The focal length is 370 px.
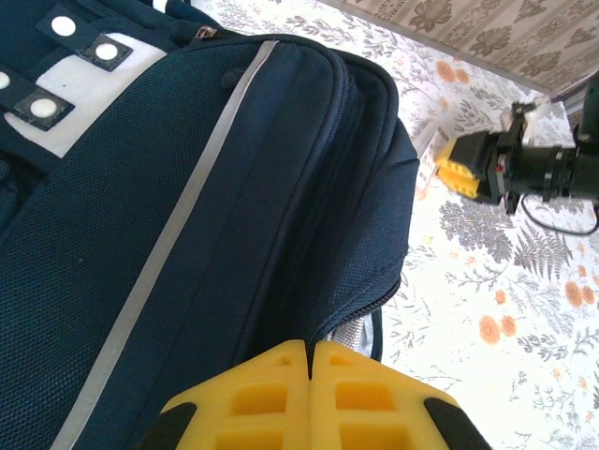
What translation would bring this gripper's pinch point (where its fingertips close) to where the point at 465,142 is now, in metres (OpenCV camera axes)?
(0.199, -0.137, 0.354)

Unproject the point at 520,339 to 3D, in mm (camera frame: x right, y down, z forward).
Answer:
(296, 155, 490)

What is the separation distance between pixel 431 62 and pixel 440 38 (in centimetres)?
8.5

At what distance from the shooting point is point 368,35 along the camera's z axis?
531 millimetres

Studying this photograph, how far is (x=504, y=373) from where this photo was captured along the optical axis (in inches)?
18.08

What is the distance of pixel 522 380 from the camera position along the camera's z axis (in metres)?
0.470

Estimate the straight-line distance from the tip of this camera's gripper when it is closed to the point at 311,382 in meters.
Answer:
0.023

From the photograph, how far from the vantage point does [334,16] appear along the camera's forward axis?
0.510m

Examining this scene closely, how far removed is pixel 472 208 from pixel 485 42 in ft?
1.095

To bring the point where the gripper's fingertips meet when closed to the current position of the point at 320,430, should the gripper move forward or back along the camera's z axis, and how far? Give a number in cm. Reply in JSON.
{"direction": "back", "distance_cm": 3.6}

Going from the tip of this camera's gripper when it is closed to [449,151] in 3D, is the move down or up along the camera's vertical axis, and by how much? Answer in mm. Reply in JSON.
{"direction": "up", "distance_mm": 128}

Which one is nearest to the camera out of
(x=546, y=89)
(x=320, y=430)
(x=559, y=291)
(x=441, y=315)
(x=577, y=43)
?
(x=320, y=430)

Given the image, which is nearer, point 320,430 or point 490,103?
point 320,430

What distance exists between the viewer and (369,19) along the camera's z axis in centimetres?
55.7

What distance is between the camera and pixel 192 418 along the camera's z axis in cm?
6.0

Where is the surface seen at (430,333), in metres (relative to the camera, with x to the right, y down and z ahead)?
(0.150, 0.126, 0.426)

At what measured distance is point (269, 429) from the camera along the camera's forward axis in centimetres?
6.0

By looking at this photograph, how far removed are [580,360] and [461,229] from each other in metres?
0.275

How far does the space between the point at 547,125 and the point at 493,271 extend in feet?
1.237

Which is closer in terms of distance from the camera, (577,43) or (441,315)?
(441,315)

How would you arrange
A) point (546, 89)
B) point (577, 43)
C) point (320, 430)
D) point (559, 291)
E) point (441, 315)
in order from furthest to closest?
point (546, 89) → point (577, 43) → point (559, 291) → point (441, 315) → point (320, 430)

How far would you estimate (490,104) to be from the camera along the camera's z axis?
2.043ft

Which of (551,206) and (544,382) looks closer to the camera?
(544,382)

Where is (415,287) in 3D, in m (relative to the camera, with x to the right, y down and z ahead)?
(0.134, 0.074, 0.435)

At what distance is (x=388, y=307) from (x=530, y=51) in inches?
23.04

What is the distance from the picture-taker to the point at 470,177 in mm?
453

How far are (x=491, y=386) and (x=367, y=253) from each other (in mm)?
445
